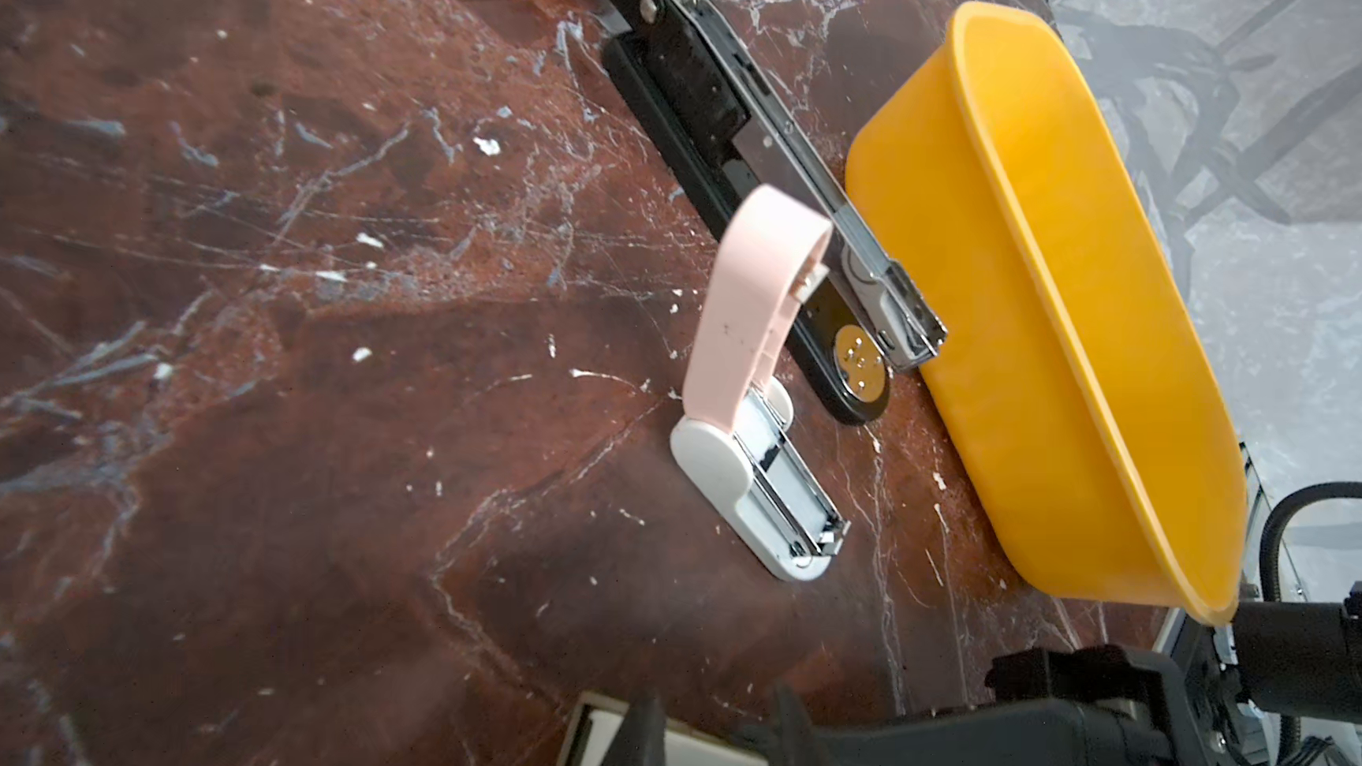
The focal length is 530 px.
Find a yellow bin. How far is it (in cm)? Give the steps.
Position in the image: (1073, 387)
Edge pixels: (934, 54), (1164, 604)
Size in the image = √((1164 − 934)² + (604 − 54)²) = 596 px
Real size ≈ 21.1 cm
Depth = focal length × real size ÷ size in the image = 530 × 21.1 ÷ 596 = 18.8 cm
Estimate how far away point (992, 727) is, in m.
0.119
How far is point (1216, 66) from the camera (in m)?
0.518
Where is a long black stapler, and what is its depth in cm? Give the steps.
Position in the image: (726, 134)
Edge pixels: (691, 201), (797, 126)
Size in the image = √((797 − 691)² + (201 − 126)²) = 130 px
Real size ≈ 4.2 cm
Depth = focal length × real size ÷ size in the image = 530 × 4.2 ÷ 130 = 17.1 cm
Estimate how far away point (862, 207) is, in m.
0.225
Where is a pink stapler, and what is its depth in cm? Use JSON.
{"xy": [742, 463], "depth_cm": 13.8}
